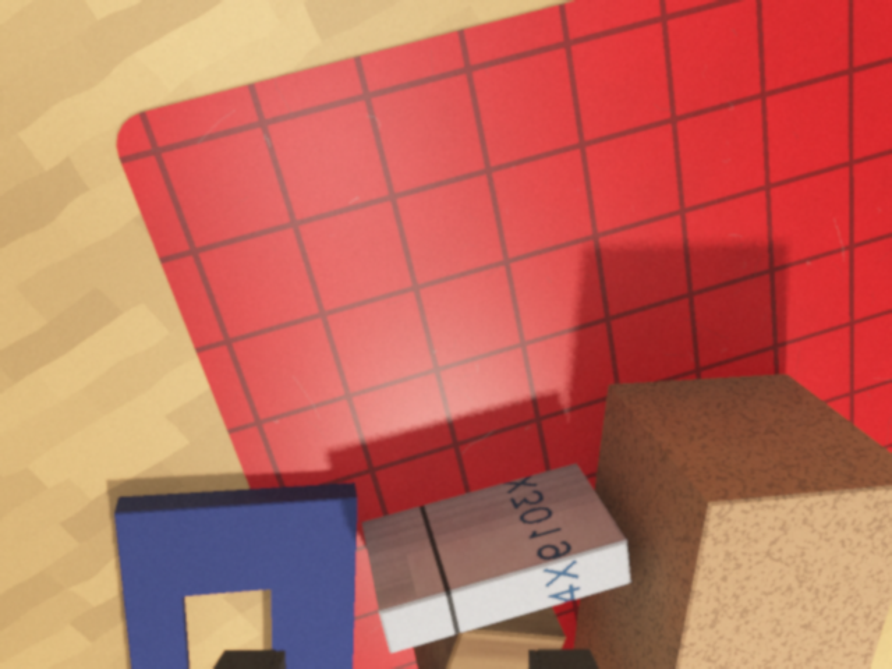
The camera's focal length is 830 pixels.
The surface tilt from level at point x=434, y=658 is 90 degrees.
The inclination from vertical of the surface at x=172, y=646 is 90 degrees.
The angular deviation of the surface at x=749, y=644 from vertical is 90 degrees.
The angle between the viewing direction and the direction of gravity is 26 degrees.
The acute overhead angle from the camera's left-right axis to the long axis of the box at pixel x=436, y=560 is 10 degrees.
